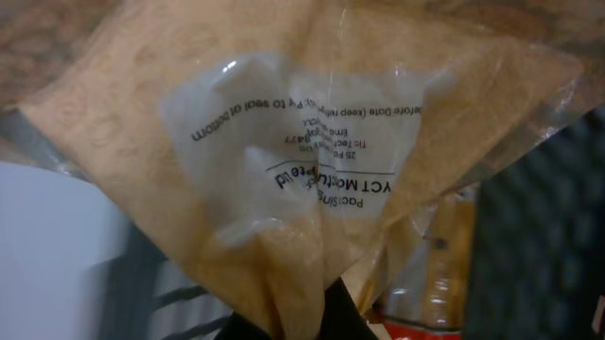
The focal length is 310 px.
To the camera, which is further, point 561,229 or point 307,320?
point 561,229

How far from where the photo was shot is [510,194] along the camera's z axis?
282mm

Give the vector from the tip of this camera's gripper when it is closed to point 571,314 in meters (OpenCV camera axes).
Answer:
(0.222, 0.084, 0.155)

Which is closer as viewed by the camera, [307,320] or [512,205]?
[307,320]

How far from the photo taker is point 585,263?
25.0cm

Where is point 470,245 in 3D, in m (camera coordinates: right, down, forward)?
(0.163, 0.072, 0.297)

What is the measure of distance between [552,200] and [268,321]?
0.996 ft

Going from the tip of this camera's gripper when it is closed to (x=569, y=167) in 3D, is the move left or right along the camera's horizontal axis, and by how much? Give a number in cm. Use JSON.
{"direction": "right", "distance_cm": 22.8}

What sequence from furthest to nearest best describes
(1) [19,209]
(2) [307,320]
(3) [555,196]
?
(3) [555,196]
(1) [19,209]
(2) [307,320]

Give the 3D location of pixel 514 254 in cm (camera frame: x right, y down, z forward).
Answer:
(19.3, 7.7, 27.8)

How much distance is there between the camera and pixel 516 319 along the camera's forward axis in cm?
27.1

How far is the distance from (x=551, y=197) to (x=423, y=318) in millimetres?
156

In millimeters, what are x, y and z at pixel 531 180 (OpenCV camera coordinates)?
(205, 9, 274)

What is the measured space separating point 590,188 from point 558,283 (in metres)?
0.085

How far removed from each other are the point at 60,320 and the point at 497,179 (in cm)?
40.0

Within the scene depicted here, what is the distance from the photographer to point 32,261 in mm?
246

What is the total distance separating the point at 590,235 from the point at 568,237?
0.045ft

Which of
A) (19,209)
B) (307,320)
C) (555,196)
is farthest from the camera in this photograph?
(555,196)

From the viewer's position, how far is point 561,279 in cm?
25.8

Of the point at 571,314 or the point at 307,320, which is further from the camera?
the point at 571,314

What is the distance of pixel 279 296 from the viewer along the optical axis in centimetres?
7.0

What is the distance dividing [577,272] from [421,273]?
12.3 cm

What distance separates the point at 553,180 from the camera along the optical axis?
0.265 meters

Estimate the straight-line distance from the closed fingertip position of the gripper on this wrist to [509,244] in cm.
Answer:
26.9

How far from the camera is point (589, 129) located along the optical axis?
253mm

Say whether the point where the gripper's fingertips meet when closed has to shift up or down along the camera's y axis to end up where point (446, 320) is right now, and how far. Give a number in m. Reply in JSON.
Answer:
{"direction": "down", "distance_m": 0.103}

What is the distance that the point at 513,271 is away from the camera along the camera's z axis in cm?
27.8
